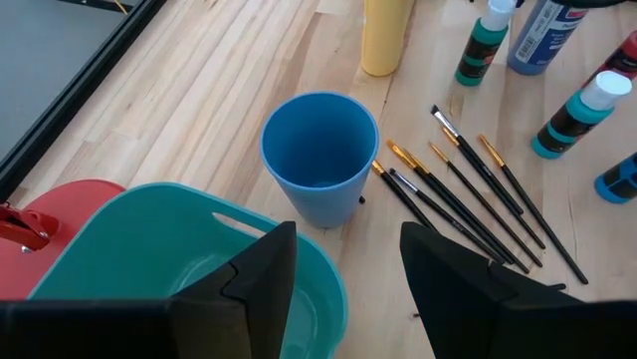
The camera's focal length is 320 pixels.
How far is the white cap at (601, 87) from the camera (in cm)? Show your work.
Real span: about 2.5 cm
Endpoints: (594, 79), (615, 101)
Span in the image = sqrt((615 - 594)^2 + (101 - 79)^2) = 30 px
Depth = focal length * real span / span in the image = 320 * 2.5 / 30 = 26.7 cm
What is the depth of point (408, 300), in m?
0.293
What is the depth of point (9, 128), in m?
1.528
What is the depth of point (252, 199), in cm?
34.8
